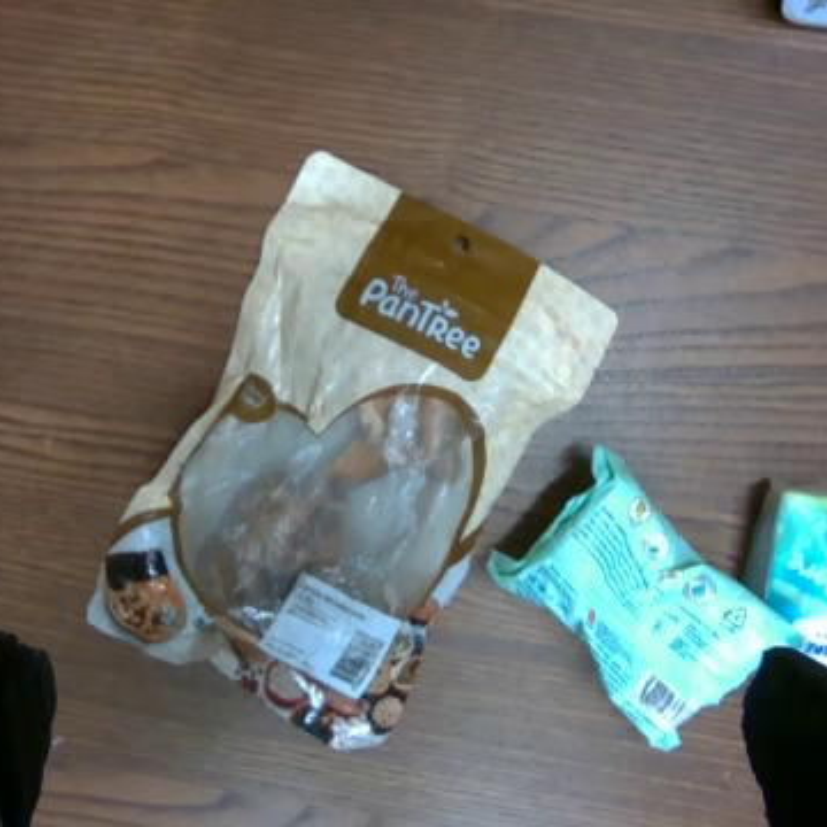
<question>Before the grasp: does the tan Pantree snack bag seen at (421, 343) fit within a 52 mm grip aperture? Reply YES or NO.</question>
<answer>NO</answer>
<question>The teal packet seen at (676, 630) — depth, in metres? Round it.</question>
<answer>0.31 m</answer>
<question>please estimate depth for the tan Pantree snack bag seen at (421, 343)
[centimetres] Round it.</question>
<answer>31 cm</answer>
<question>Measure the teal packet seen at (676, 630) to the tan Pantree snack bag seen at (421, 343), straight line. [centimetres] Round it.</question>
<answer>16 cm</answer>
